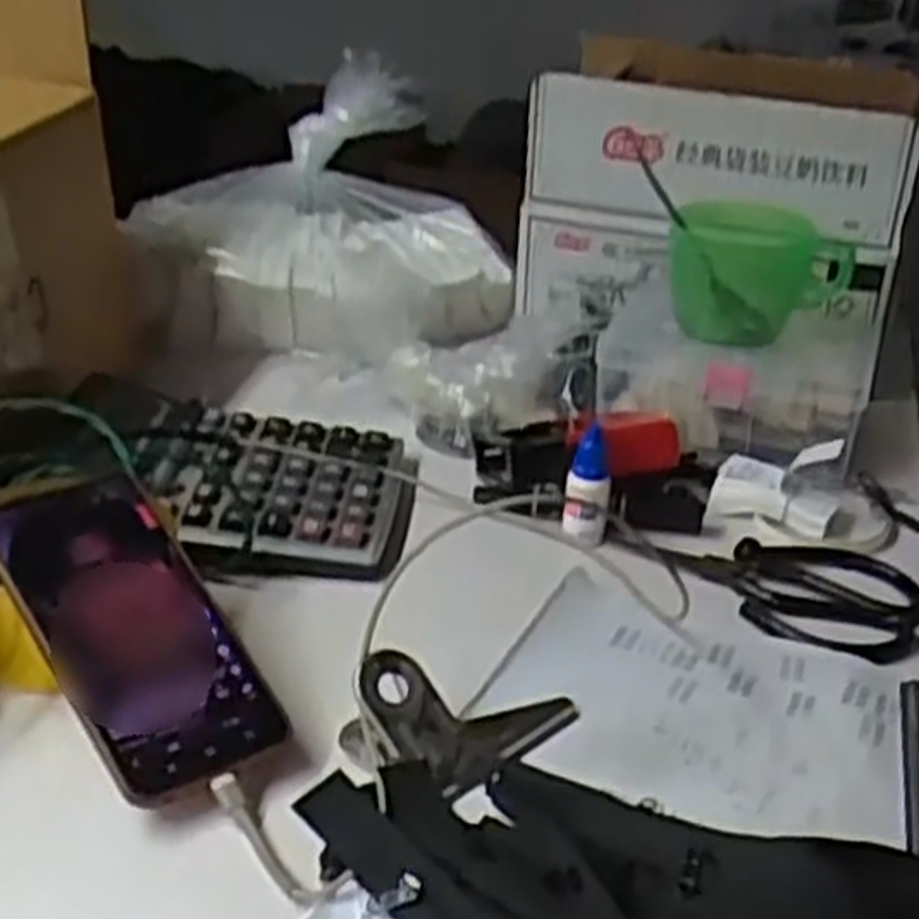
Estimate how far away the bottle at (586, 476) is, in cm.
71.1
